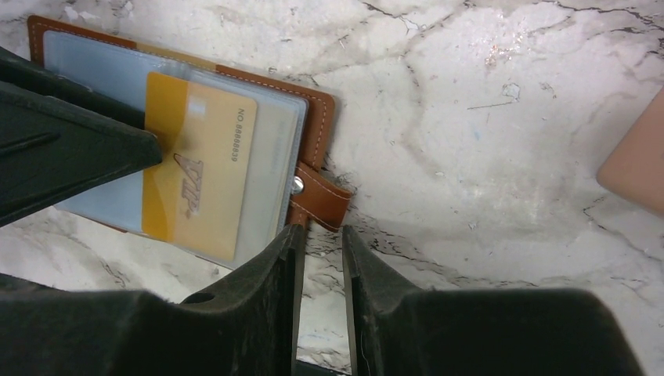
Q: the depth at the brown card holder at (319, 204)?
A: about 15.9 cm
Q: can u tell if the gold VIP card at (199, 117) is left or right of gripper
A: left
Q: Measured only along the gripper's pointing direction, how far away from the fingertips is the gold VIP card at (199, 117)?
A: about 4.3 cm
